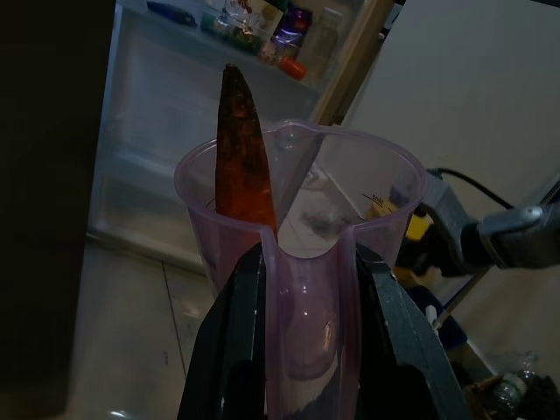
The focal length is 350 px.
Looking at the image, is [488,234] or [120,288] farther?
[120,288]

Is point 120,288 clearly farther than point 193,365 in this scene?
Yes

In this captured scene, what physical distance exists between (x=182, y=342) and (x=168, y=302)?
0.384 feet

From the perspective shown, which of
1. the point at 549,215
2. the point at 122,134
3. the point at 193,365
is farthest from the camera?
the point at 122,134

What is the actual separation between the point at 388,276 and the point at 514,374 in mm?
1243

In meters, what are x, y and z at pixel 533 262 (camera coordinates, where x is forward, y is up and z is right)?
(0.318, -0.047, 0.233)

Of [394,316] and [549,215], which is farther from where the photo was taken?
[549,215]

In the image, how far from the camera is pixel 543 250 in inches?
12.16

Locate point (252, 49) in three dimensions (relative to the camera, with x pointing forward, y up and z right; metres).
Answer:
(0.652, 0.302, -0.052)

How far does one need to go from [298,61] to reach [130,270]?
696 millimetres

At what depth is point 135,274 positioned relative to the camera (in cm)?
95.3

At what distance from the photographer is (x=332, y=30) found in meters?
0.667

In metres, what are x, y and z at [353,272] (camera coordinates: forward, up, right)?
(0.088, -0.016, 0.018)

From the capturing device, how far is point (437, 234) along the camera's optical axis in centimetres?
38.4

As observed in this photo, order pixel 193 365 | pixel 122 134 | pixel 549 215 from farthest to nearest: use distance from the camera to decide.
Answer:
pixel 122 134
pixel 549 215
pixel 193 365

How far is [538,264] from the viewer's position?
318mm

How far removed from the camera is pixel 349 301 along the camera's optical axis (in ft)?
0.288

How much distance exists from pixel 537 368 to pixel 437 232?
0.973m

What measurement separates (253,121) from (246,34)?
1.904 ft

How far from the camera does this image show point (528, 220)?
31.1 centimetres

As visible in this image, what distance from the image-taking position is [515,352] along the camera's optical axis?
105.1 centimetres

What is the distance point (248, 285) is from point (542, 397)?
1.273 meters

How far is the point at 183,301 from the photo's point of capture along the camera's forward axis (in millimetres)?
945
